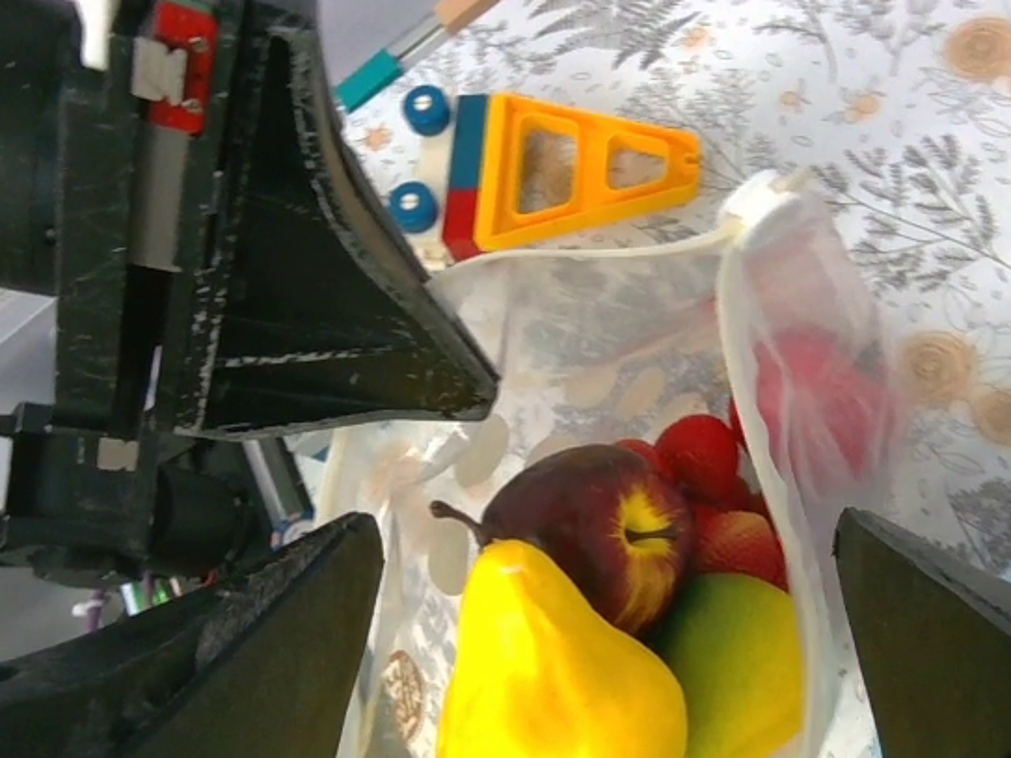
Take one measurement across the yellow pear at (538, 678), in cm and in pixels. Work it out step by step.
Physical size ≈ 6.2 cm
Edge pixels: (452, 680), (673, 677)
Size in pixels = √((673 - 452)² + (680 - 677)²) = 221 px
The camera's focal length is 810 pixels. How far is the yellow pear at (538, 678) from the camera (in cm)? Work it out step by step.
Depth = focal length × physical size / size in pixels = 810 × 6.2 / 221 = 22.7 cm
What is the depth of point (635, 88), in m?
0.493
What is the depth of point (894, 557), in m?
0.119
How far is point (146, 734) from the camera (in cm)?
7.5
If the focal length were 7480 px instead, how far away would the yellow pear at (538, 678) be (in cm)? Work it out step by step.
Depth = focal length × physical size / size in pixels = 7480 × 6.2 / 221 = 209.8 cm
